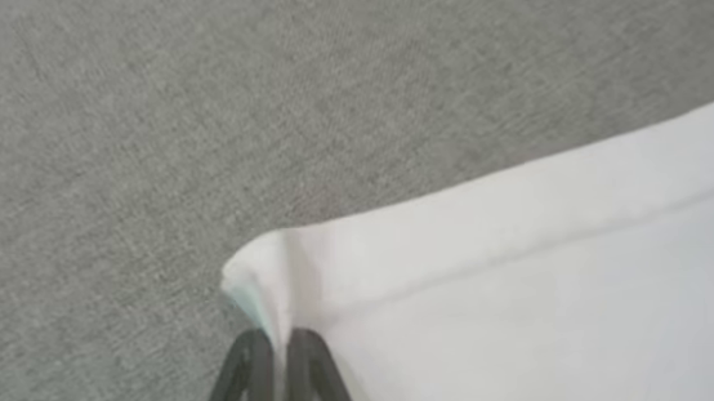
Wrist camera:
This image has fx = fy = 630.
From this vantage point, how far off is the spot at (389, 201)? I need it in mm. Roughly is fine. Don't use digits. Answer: one hundred twenty millimetres
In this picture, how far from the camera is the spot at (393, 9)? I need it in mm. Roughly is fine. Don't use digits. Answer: one hundred forty-four millimetres
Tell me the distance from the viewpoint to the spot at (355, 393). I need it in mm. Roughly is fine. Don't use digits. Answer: one hundred one millimetres
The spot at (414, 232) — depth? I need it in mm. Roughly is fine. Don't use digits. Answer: one hundred sixteen millimetres
